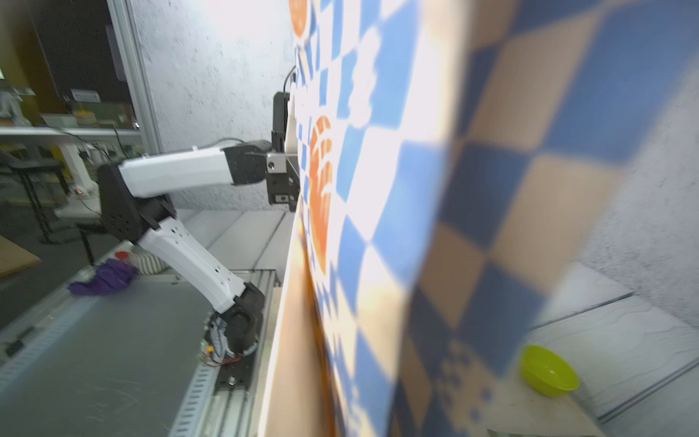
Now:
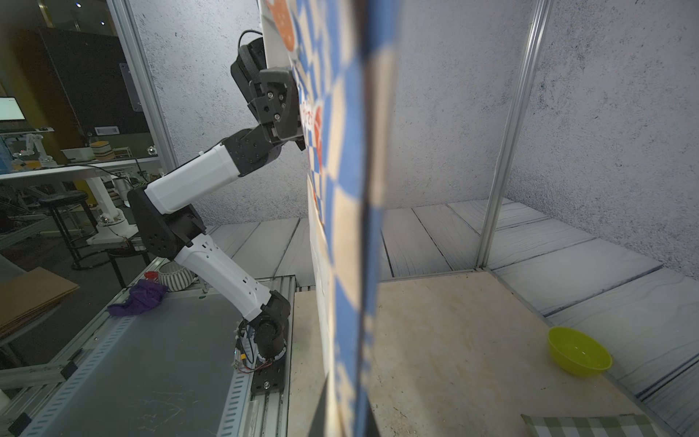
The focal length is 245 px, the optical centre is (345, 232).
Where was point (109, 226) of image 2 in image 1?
[82, 200]
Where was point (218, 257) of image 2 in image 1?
[189, 244]
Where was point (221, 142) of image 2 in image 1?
moved
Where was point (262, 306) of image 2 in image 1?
[235, 298]
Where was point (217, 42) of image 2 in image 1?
[214, 18]
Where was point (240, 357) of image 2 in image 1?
[207, 349]
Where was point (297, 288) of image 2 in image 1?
[276, 284]
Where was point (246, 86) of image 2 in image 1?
moved
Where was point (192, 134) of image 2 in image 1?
[178, 111]
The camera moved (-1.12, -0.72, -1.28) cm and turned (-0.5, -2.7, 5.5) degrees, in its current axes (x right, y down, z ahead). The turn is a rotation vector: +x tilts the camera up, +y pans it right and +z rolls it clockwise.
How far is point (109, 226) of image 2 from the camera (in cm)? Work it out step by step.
In image 1: (82, 200)
Lens distortion: small
Corrected for the turn = (82, 200) rotated by (0.5, 2.7, -5.5) degrees = (104, 223)
Shift in x = 104 - 109 = -5 px, too small to triangulate
Depth by eye ≈ 106.2 cm
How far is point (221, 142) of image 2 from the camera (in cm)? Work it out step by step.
In image 1: it moved, so can't triangulate
Depth by eye ≈ 38.9 cm
